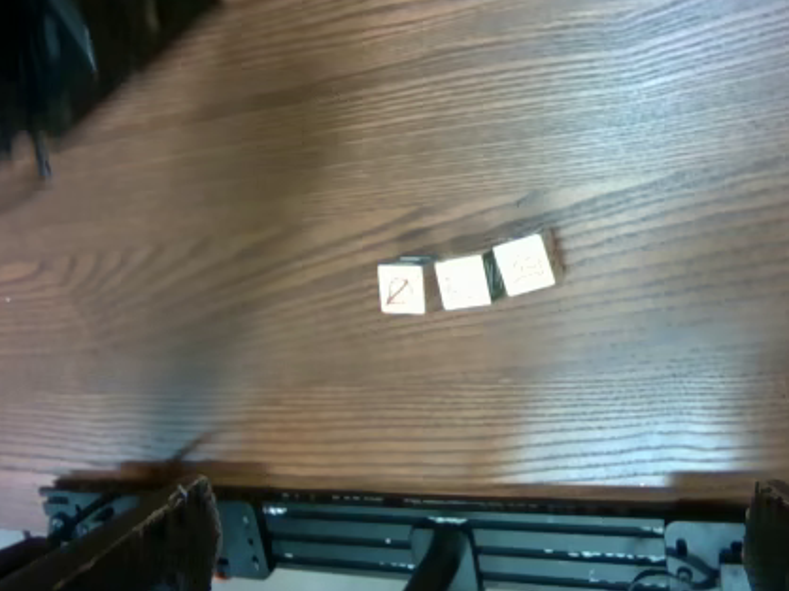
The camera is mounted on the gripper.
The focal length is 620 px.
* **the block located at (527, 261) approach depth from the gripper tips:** 25.4 centimetres
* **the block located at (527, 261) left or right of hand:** Right
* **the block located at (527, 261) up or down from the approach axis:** Down
